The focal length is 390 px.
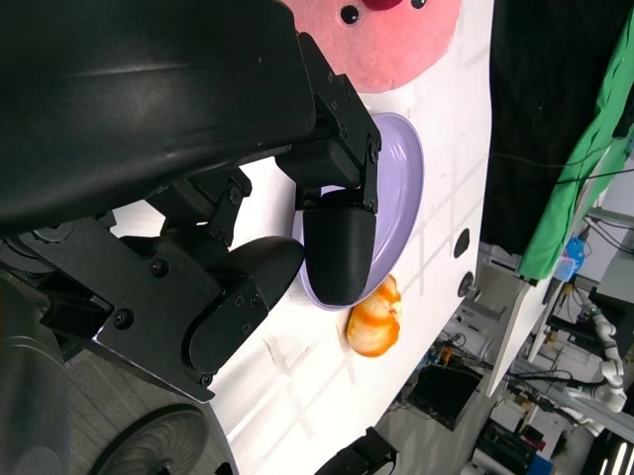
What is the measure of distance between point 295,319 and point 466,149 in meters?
0.365

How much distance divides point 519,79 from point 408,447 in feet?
11.775

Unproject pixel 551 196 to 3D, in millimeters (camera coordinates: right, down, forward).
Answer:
(530, -96, 904)

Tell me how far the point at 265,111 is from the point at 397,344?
0.628 m

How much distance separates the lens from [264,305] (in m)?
0.112

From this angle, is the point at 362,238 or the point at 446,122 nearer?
the point at 362,238

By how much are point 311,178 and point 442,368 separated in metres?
2.831

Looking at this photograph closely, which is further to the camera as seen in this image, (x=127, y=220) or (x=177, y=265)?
(x=127, y=220)

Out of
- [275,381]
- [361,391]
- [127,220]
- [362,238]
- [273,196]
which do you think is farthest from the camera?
[361,391]

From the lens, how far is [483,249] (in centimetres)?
108.7

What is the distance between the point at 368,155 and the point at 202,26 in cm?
8.8

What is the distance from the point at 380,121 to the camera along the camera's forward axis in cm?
36.6

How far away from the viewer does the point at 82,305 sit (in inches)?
3.04

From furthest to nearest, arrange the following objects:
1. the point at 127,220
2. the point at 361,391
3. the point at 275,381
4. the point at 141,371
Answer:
the point at 361,391, the point at 275,381, the point at 127,220, the point at 141,371

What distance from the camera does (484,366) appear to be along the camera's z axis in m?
2.489

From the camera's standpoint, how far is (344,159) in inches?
5.17

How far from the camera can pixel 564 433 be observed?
17.661 ft

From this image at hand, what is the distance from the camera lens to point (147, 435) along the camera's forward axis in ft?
4.226

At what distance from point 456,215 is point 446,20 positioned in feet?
1.456

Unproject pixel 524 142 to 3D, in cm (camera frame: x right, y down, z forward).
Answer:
(44.4, -21.1, 85.8)

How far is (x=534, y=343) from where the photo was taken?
278.2 centimetres

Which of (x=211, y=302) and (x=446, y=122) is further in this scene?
(x=446, y=122)

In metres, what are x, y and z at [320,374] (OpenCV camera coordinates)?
(-0.002, 0.171, 0.489)
